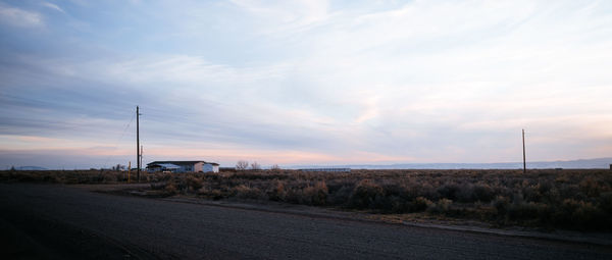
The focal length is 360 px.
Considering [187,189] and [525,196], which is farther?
[187,189]

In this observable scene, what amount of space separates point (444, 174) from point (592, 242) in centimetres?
4551

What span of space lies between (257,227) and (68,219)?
7201 mm

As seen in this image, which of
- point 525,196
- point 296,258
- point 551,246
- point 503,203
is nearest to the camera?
point 296,258

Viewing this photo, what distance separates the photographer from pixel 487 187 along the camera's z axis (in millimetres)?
19594

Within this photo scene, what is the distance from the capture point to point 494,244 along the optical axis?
9195 millimetres

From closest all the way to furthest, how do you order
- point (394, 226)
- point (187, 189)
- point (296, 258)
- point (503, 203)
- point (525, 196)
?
point (296, 258) → point (394, 226) → point (503, 203) → point (525, 196) → point (187, 189)

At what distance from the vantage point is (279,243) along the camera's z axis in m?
9.23

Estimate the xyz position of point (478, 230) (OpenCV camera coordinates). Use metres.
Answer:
(5.51, 3.22, 11.34)

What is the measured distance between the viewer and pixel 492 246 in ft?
29.3

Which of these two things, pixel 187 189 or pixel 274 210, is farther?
pixel 187 189

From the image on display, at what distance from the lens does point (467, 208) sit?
1561cm

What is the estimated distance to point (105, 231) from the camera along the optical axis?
10648mm

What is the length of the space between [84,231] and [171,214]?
14.5ft

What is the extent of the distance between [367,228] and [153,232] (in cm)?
661

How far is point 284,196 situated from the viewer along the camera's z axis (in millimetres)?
21328

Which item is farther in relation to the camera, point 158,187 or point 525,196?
point 158,187

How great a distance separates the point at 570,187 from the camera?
1839cm

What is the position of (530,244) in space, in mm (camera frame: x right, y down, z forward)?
(5847, 2970, 9250)

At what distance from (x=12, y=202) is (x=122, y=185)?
2292cm

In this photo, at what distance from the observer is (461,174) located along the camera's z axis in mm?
52000

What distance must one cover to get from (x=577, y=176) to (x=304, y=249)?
37952 millimetres

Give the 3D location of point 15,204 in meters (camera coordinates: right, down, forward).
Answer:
(-14.60, 3.75, 17.91)
